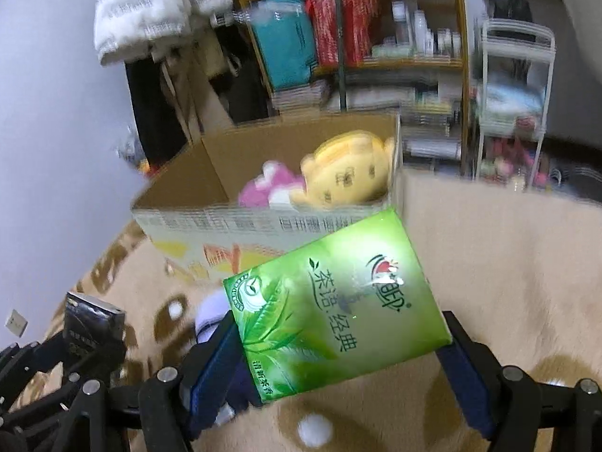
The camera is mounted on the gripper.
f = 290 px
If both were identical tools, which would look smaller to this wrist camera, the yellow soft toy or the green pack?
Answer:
the yellow soft toy
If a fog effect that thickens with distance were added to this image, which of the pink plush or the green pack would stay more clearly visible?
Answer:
the green pack
